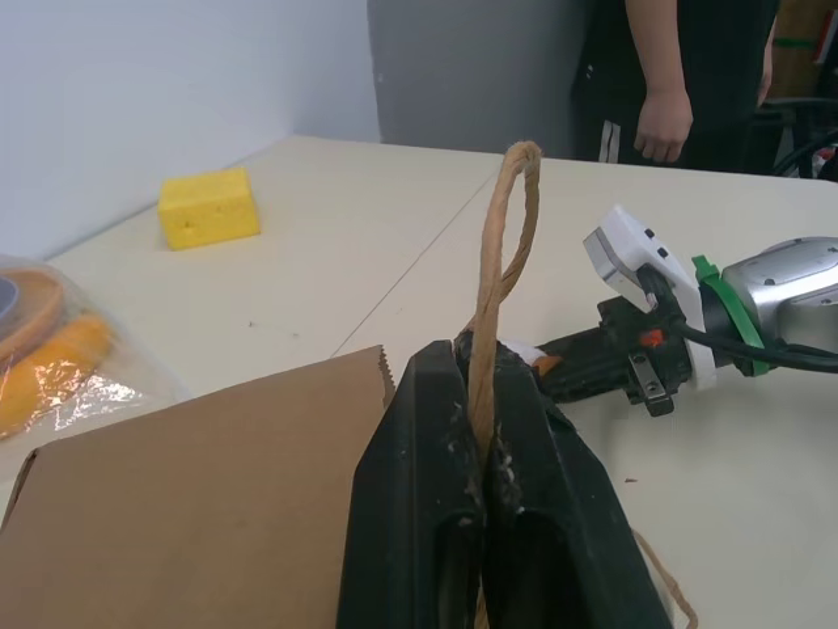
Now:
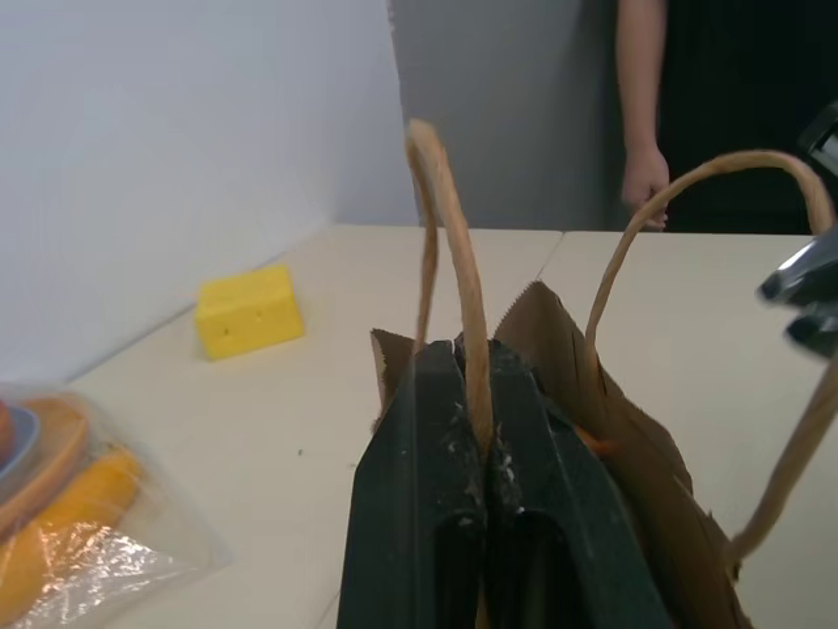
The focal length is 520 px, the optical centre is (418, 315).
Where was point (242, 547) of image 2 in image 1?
[200, 386]
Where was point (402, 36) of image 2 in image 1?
out of view
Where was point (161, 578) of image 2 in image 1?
[134, 405]
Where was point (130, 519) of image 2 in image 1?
[106, 364]
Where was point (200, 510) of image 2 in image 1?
[165, 361]
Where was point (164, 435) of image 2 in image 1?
[132, 307]
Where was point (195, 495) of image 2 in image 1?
[160, 351]
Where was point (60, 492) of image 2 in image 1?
[46, 338]
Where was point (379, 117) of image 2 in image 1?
[343, 31]
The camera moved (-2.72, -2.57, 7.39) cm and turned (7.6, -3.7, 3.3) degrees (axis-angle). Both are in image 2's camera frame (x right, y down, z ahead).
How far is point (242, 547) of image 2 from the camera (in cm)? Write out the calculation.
In image 1: (200, 386)
Lens distortion: small
With the camera's turn undone = (200, 386) rotated by (-7.6, 3.7, -3.3) degrees = (239, 467)
Shift in y = 467 - 547 = -80 px
Pixels from centre = 467 - 315 = 152 px
Depth = (focal length · move down - pixels from centre · move ahead) / shift = (520 · (-2.57) - 152 · 7.39) / (-80) = (-1336.4 - 1123.28) / (-80) = -2459.68 / (-80) = 30.7 cm
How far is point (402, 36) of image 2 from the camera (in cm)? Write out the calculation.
In image 1: out of view, so can't triangulate
Depth by eye ≈ 90.8 cm
